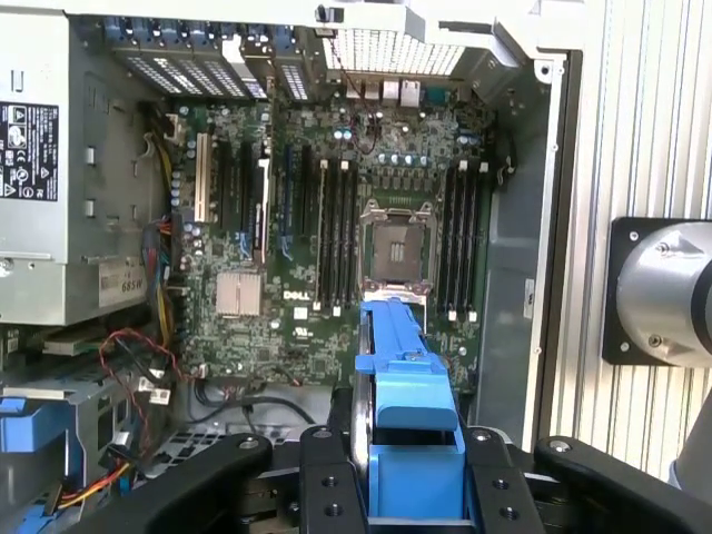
**How far into the scene is point <224, 161>, counting from the camera in millimetres? Answer in a sentence.**
The depth is 443 millimetres.

**What distance separates point <464, 183> from the camera in millimetres? Tell me briefly.**
445 millimetres, roughly.

**What depth would a depth sensor at the camera report for point <371, 134> in millimetres? Tell me briefly.**
About 442 millimetres.

**Does the camera see point <204, 18> at a greater distance than point <285, 129>?**
nope

